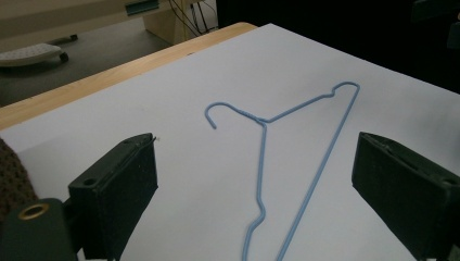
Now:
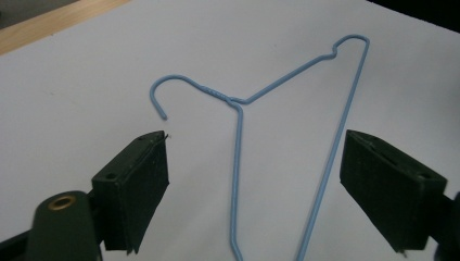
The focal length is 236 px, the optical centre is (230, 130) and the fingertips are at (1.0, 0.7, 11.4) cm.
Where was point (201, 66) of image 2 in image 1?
[238, 98]
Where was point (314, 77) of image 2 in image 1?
[317, 108]
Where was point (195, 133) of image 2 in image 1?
[234, 138]
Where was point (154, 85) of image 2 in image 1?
[207, 107]
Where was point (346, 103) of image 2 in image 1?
[338, 128]
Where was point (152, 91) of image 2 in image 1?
[206, 111]
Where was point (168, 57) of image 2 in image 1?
[216, 90]
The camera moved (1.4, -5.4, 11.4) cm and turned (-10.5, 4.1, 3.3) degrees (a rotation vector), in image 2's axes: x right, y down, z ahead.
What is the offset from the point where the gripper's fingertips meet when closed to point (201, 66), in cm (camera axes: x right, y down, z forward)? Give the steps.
Match in image 1: (238, 98)
Lens distortion: small
With the camera's turn undone = (238, 98) rotated by (10.5, -4.1, -3.3) degrees = (218, 52)
Disparity in x = 218 - 201 = 17 px
Pixels from centre = 218 - 230 = -12 px
Depth = (focal length * move right - pixels from centre * move ahead) / disparity = (236 * 1.4 - (-12) * 11.4) / 17 = (330.4 - (-136.8)) / 17 = 467.2 / 17 = 27.5 cm
Right of the camera = (x - centre x) * depth / focal length = (201 - 230) * 27.5 / 236 = -3.4 cm
Down from the camera = (y - centre y) * depth / focal length = (66 - 130) * 27.5 / 236 = -7.5 cm
From the fingertips = (right, down, depth) - fingertips = (-3.4, -7.5, 27.5) - (1.0, 0.7, 11.4) = (-4.4, -8.2, 16.1) cm
Would the fingertips close on that exact spot? no
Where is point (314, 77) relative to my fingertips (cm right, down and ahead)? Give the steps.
Match in image 1: (317, 108)
Lens distortion: small
With the camera's turn undone = (317, 108) rotated by (10.5, -4.1, -3.3) degrees = (298, 60)
Disparity in y = 60 - 77 = -17 px
Pixels from centre = 60 - 130 = -70 px
Depth = (focal length * move down - pixels from centre * move ahead) / disparity = (236 * (-5.4) - (-70) * 11.4) / (-17) = (-1274.4 - (-798)) / (-17) = -476.4 / (-17) = 28.0 cm
Right of the camera = (x - centre x) * depth / focal length = (314 - 230) * 28.0 / 236 = 10.0 cm
Down from the camera = (y - centre y) * depth / focal length = (77 - 130) * 28.0 / 236 = -6.3 cm
From the fingertips = (right, down, depth) - fingertips = (10.0, -6.3, 28.0) - (1.0, 0.7, 11.4) = (9.0, -7.0, 16.6) cm
Would the fingertips close on that exact spot? no
